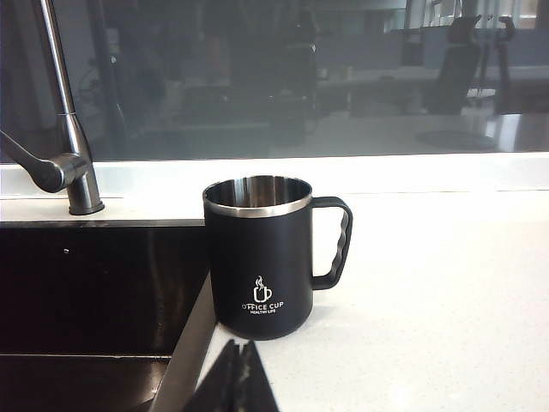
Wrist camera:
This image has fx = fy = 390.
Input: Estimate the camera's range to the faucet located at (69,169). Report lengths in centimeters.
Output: It's about 52.2 centimeters away.
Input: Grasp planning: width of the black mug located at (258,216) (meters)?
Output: Probably around 0.111 meters.
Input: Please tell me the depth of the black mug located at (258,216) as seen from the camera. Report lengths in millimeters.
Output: About 260 millimeters from the camera.
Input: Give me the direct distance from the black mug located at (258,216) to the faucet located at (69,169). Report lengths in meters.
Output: roughly 0.376 meters
